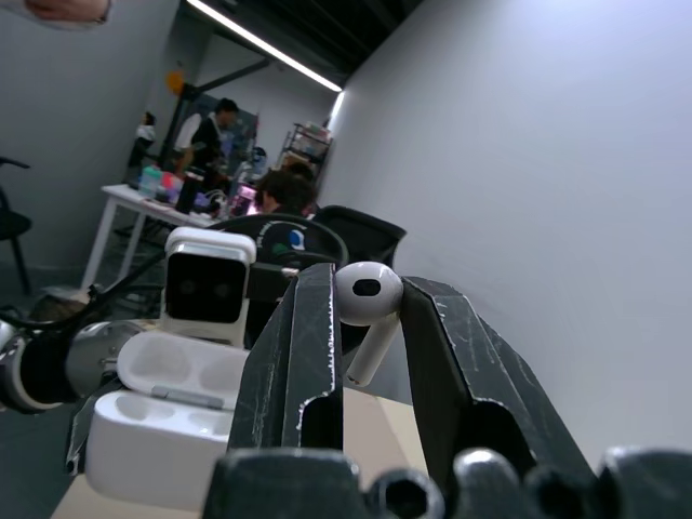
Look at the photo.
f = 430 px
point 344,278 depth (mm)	99
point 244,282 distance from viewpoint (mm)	208
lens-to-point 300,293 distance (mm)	79
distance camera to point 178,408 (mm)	144
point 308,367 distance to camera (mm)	62
